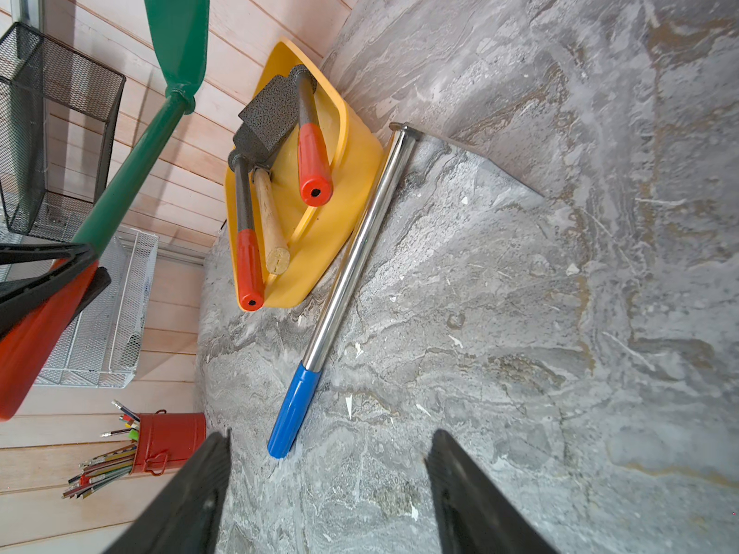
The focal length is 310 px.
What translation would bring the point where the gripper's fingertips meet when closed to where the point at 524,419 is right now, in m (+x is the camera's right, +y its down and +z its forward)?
(0.102, 0.029, 0.102)

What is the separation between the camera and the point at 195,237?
0.852m

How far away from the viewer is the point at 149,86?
0.517 metres

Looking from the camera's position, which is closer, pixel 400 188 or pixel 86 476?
pixel 400 188

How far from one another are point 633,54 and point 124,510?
937 mm

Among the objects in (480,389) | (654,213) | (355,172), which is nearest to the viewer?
(654,213)

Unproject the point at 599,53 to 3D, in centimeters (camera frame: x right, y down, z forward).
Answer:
(13.7, -12.7, 20.7)

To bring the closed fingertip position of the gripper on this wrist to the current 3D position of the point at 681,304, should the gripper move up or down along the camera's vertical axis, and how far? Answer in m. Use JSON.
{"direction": "up", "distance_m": 0.038}

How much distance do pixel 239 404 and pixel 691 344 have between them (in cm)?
52.3

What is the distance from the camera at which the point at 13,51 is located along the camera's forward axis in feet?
1.203

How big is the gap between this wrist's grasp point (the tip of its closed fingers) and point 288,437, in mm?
291

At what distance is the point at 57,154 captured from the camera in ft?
1.882

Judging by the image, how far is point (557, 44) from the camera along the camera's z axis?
226 millimetres

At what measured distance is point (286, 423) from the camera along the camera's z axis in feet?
1.121

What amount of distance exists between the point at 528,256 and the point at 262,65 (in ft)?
1.791

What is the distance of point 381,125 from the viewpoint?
1.158 feet

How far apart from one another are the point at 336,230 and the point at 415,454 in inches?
7.98

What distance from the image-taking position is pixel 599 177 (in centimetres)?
19.4

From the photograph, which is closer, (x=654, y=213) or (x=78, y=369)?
(x=654, y=213)

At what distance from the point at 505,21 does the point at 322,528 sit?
446 mm

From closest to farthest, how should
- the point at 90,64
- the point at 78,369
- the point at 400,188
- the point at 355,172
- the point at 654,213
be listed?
the point at 654,213
the point at 355,172
the point at 400,188
the point at 90,64
the point at 78,369

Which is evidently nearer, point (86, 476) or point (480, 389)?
point (480, 389)

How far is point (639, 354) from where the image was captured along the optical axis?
16.9cm

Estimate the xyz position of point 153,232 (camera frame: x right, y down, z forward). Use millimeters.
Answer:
(-619, -118, 811)

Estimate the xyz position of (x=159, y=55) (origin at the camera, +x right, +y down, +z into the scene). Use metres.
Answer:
(-0.228, -0.224, 0.305)

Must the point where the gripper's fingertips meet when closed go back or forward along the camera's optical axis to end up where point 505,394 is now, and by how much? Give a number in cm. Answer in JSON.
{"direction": "forward", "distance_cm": 11.2}

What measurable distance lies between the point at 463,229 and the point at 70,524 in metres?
0.833
